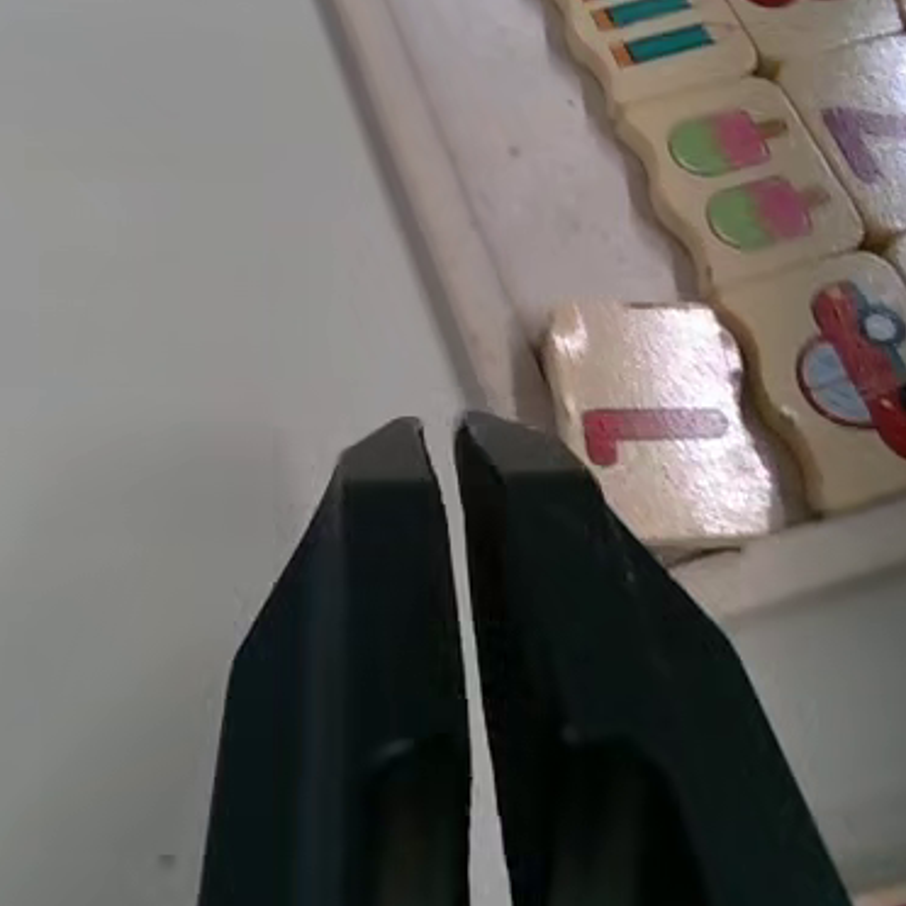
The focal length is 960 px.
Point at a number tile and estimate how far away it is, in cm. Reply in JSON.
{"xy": [646, 378], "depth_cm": 13.8}
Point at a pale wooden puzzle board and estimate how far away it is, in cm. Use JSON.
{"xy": [532, 213], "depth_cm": 15.4}
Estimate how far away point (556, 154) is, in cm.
15.9
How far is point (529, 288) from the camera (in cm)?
14.8
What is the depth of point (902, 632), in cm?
12.7
